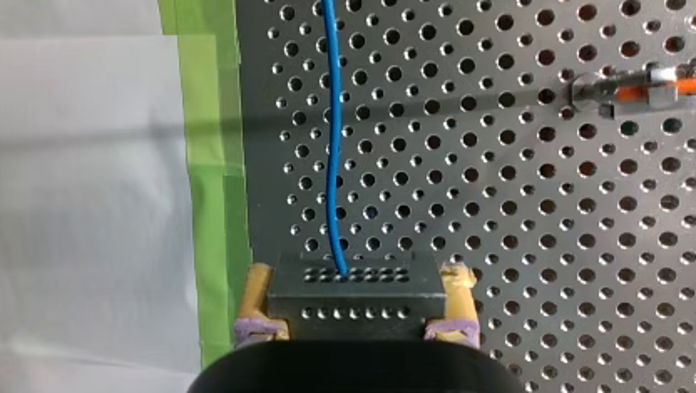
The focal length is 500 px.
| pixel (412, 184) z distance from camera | 0.30m |
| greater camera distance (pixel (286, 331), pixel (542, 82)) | Pixel (542, 82) |
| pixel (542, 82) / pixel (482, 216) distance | 0.08m |
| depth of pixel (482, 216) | 0.29m |
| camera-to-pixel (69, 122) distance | 0.35m |
